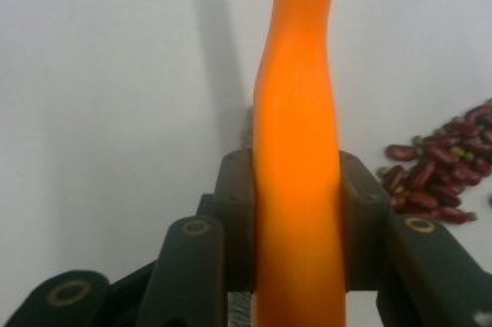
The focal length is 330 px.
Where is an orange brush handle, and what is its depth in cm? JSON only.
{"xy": [301, 288], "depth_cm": 7.8}
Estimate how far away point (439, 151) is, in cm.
15.4
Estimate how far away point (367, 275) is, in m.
0.08
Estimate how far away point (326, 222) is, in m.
0.08
